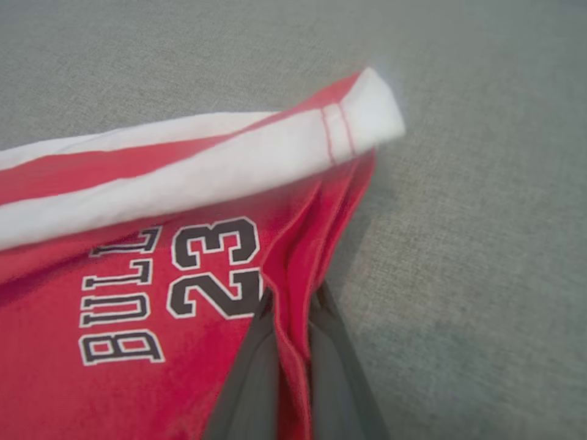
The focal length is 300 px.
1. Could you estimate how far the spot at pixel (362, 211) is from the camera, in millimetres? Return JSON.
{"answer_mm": 106}
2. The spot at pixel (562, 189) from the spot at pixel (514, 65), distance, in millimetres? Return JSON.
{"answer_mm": 60}
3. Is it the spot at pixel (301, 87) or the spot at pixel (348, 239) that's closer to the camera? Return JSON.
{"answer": "spot at pixel (348, 239)"}
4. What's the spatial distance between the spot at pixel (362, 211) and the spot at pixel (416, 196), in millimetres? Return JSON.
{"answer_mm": 19}
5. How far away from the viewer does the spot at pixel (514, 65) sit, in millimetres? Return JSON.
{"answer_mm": 124}
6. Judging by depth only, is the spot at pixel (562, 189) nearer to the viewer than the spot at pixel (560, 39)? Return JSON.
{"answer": true}
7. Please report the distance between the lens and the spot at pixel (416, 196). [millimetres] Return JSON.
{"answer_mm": 105}
